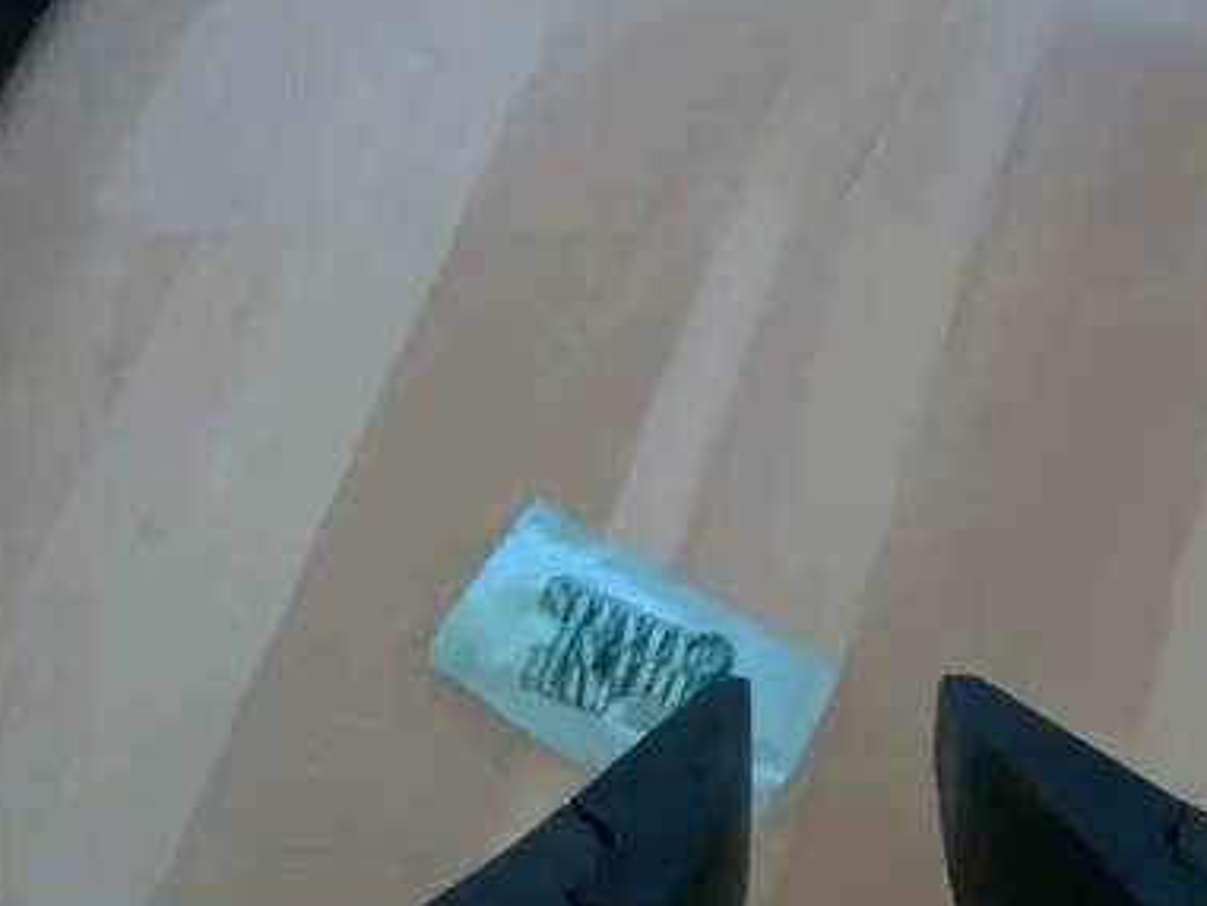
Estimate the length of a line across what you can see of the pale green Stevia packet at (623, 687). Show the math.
Physical size ≈ 3.3 cm
Edge pixels: (581, 761), (683, 586)
Size in the image = √((683 - 581)² + (761 - 586)²) = 203 px
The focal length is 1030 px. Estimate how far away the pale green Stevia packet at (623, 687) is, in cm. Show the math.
Distance = focal length · physical size / size in the image = 1030 · 3.3 / 203 = 16.7 cm
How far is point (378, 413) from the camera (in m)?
0.18
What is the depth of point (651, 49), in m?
0.20
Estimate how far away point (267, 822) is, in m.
0.16
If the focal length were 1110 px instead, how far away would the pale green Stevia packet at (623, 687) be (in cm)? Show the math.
Distance = focal length · physical size / size in the image = 1110 · 3.3 / 203 = 18.0 cm
